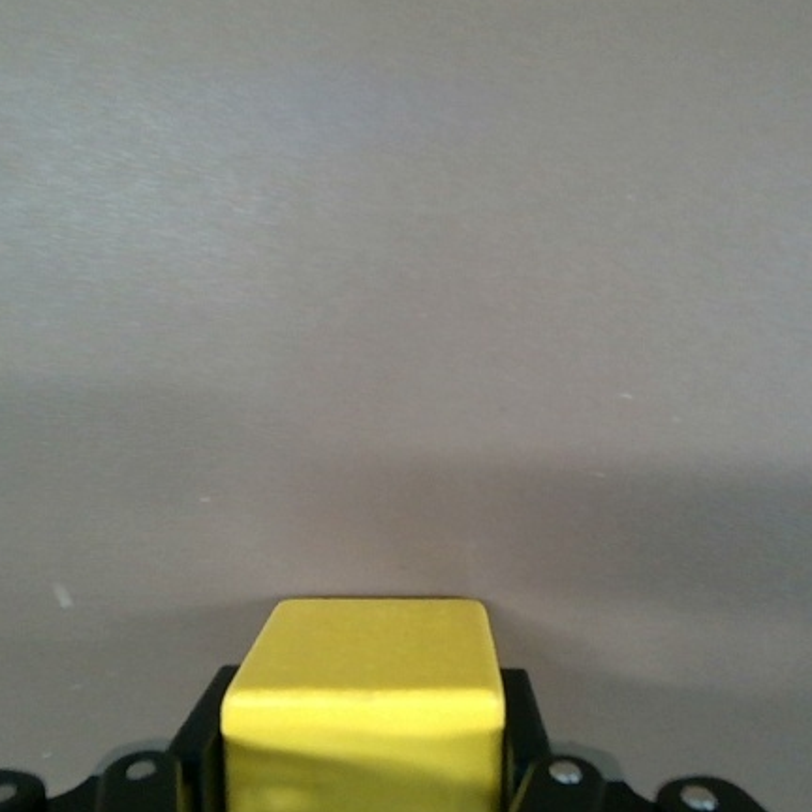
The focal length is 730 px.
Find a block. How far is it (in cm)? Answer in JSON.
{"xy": [365, 733], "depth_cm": 12.6}
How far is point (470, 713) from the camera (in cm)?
12.7
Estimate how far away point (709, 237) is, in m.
0.163
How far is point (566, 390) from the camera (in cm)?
16.8
